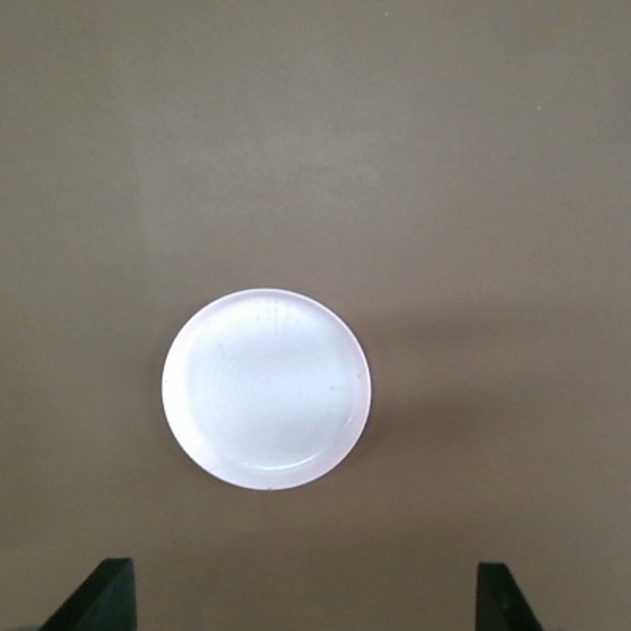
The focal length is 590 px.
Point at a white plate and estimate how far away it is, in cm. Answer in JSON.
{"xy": [267, 372], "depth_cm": 53.1}
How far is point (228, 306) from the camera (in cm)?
51.1
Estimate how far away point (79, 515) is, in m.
0.55
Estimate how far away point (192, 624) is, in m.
0.58
